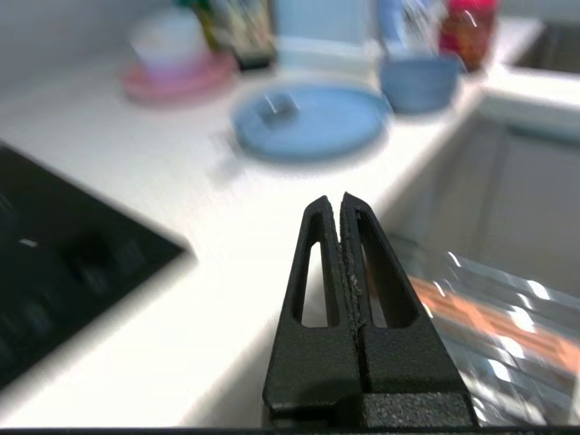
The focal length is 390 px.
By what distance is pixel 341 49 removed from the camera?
0.659 m

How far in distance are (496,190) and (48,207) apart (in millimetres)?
650

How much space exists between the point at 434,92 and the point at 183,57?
1.269 feet

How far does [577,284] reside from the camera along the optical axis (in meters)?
0.678

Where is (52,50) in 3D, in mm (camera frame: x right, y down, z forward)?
(-387, -272, 655)

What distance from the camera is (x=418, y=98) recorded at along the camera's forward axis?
0.498 m

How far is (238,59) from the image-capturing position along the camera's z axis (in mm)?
698

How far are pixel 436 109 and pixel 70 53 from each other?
598 mm

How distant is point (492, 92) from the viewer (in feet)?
1.879

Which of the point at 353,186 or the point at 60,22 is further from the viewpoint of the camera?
the point at 60,22

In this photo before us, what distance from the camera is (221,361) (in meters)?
0.252

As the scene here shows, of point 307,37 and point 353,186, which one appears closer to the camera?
point 353,186

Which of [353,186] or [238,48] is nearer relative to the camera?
[353,186]

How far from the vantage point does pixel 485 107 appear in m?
0.591

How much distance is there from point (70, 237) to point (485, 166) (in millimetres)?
607

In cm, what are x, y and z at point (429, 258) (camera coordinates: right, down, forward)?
(26.4, 7.7, 73.8)

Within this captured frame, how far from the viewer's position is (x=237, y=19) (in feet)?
2.193

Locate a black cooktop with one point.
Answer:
[7,259]
